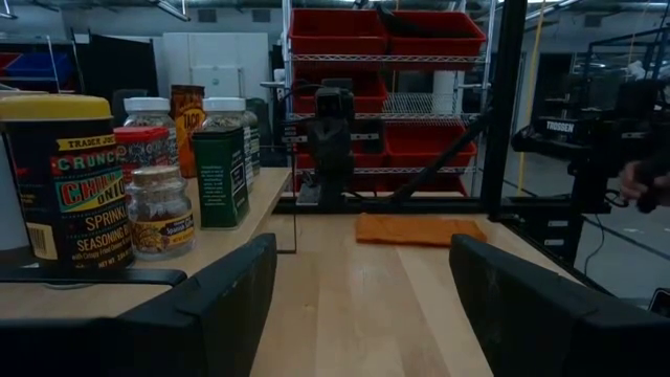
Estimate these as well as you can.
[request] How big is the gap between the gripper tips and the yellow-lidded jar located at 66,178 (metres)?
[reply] 0.181
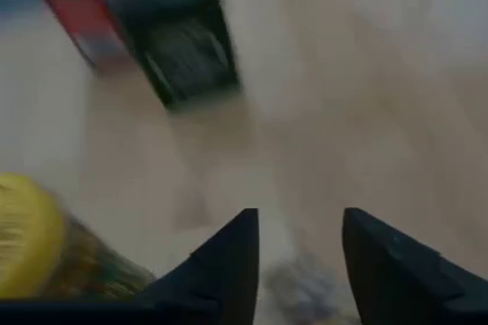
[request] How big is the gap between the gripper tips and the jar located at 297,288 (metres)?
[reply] 0.103
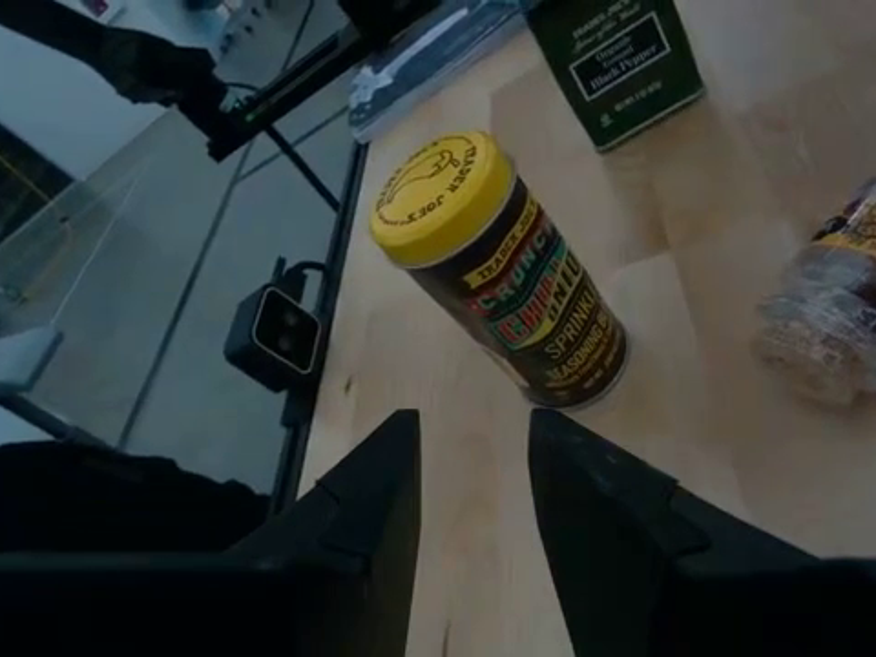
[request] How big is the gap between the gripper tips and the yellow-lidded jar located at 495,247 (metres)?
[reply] 0.085
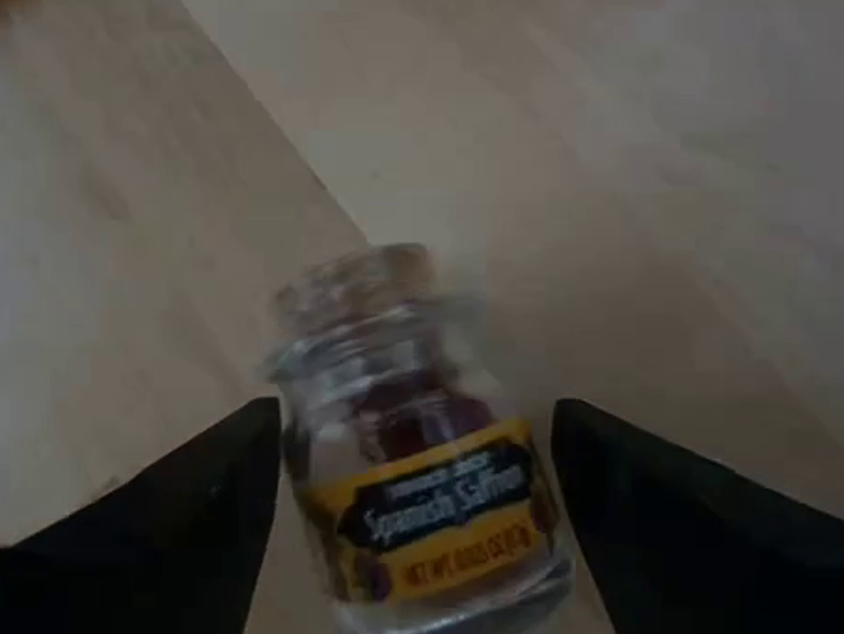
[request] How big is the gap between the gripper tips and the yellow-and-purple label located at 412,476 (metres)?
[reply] 0.027
